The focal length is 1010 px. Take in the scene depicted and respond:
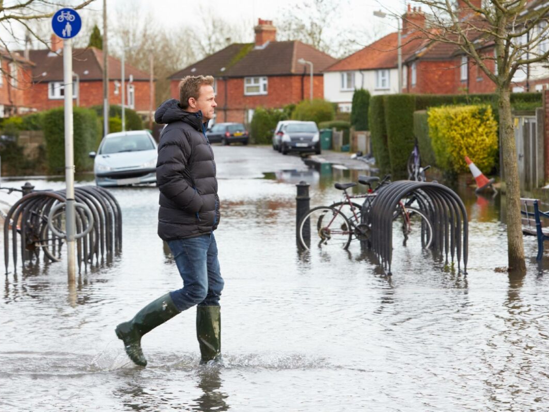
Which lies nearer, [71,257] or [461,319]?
[461,319]

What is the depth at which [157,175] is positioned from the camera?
6.56m

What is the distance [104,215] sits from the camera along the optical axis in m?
13.4

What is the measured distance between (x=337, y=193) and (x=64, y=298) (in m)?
14.0

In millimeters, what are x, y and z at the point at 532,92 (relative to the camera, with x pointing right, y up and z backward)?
(8383, 3673, -32601)

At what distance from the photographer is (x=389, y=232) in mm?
11003

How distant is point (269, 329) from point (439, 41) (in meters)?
4.59

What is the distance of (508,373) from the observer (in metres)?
6.53

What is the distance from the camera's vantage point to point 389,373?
6.56 metres

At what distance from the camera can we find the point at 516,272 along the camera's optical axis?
1099 cm

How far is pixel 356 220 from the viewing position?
13.7 m

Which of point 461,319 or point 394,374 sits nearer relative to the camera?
point 394,374

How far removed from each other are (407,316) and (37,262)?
221 inches

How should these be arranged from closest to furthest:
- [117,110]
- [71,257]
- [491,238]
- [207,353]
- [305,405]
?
[305,405] < [207,353] < [71,257] < [491,238] < [117,110]

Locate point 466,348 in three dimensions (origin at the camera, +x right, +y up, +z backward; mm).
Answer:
(1392, -1029, -7255)

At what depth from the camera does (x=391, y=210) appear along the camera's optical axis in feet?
36.2

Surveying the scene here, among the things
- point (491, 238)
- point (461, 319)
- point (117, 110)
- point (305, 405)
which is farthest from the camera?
point (117, 110)

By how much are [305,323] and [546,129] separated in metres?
13.9

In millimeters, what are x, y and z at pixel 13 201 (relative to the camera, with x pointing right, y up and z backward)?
(-5835, 109, -22500)

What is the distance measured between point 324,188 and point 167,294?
18.9m

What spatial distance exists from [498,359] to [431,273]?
419cm

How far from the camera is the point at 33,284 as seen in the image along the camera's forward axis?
10.5m

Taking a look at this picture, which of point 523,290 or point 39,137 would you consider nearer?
point 523,290
